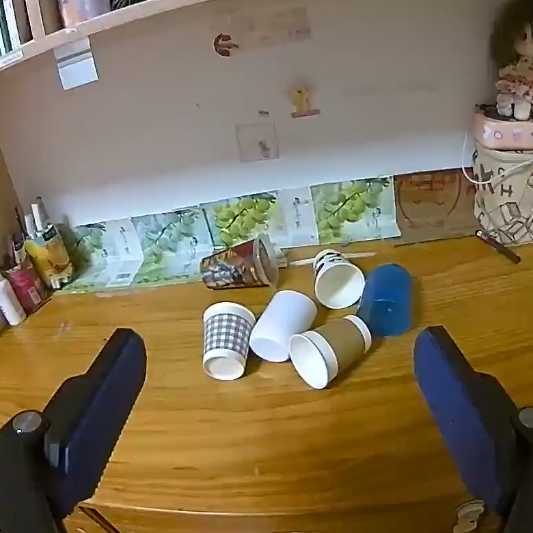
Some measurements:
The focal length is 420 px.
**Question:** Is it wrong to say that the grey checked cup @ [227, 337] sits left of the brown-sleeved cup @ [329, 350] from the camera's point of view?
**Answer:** No

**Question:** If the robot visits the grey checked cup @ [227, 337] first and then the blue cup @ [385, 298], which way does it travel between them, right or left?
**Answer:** Right

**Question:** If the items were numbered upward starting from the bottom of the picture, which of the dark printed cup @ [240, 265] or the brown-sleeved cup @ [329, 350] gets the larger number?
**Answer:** The dark printed cup

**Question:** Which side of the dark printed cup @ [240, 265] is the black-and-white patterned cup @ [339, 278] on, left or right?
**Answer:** Right

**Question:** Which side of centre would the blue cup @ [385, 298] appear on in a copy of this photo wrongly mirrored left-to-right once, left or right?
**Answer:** Left

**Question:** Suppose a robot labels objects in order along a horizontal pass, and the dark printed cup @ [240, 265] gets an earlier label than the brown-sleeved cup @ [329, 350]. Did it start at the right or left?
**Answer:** Left

